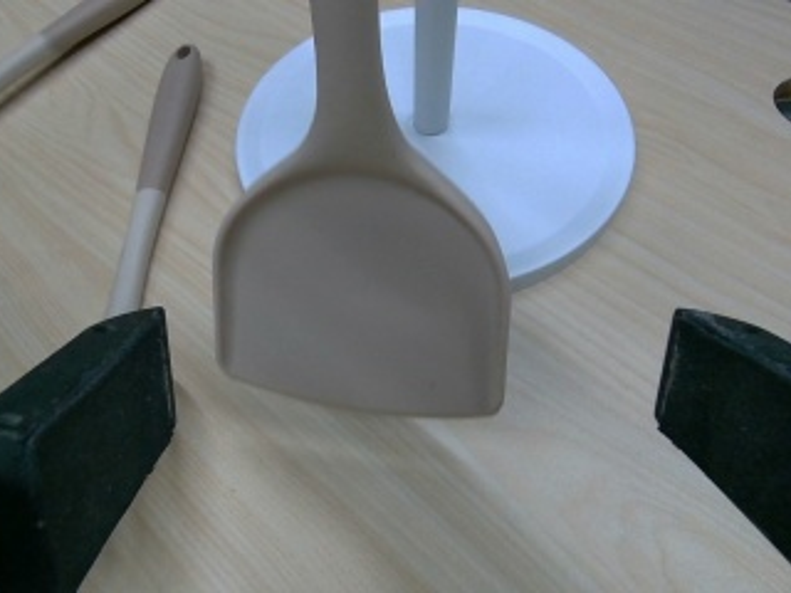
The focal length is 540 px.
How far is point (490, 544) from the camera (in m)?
0.192
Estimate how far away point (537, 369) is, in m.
0.224
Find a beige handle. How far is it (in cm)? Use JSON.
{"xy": [176, 100], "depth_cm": 30.3}
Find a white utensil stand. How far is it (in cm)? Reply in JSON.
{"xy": [527, 139], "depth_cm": 27.7}
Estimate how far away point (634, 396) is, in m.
0.217
